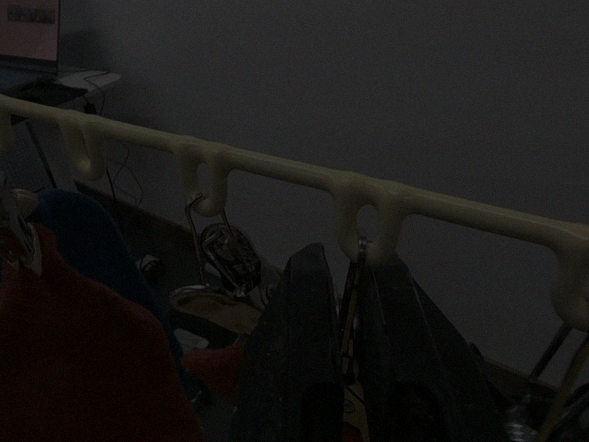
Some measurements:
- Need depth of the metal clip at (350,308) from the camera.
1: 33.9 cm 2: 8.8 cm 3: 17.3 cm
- 2
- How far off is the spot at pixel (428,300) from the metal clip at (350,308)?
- 1.9 cm
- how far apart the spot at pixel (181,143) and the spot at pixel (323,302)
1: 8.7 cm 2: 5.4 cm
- 2
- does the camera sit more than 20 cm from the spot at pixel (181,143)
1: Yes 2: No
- 2
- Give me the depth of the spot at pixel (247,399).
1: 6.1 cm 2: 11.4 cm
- 1
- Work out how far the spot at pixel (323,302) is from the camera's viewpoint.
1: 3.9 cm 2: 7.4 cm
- 2
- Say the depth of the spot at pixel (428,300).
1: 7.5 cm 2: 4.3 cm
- 1
